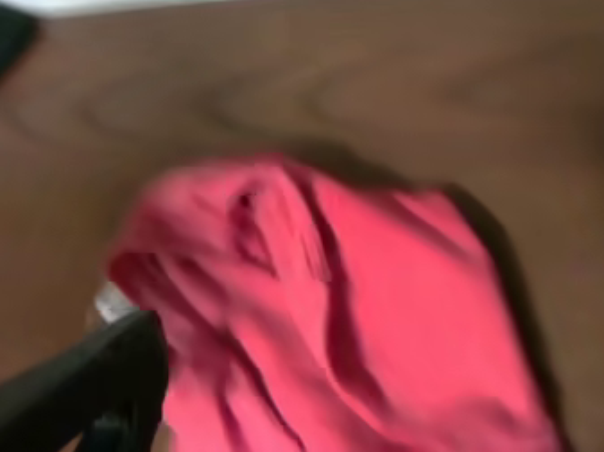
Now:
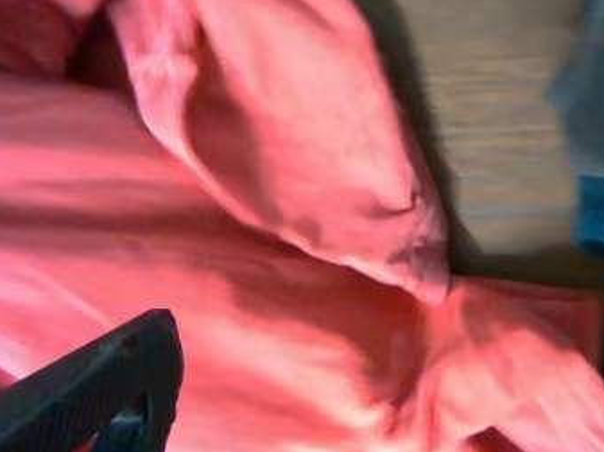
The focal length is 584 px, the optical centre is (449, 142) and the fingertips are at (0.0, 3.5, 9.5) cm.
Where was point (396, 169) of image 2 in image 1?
[517, 383]
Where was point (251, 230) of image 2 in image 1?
[380, 434]
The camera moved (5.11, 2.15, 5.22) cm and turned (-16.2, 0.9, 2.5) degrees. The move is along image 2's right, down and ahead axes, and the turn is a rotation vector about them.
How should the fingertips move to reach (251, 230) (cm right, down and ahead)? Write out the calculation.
In image 1: (380, 434)
Lens distortion: small
Corrected for the turn = (380, 434) rotated by (16.2, -0.9, -2.5) degrees = (386, 252)
Disparity in x = 386 - 251 = 135 px
Pixels from centre = 386 - 449 = -63 px
Depth = (focal length * move right - pixels from centre * move ahead) / disparity = (584 * 5.11 - (-63) * 5.22) / 135 = (2984.24 - (-328.86)) / 135 = 3313.1 / 135 = 24.5 cm
Right of the camera = (x - centre x) * depth / focal length = (251 - 449) * 24.5 / 584 = -8.3 cm
Down from the camera = (y - centre y) * depth / focal length = (230 - 142) * 24.5 / 584 = 3.7 cm
Offset = (right, down, depth) - fingertips = (-8.3, 3.7, 24.5) - (0.0, 3.5, 9.5) = (-8.3, 0.2, 15.0) cm
Between the fingers? no
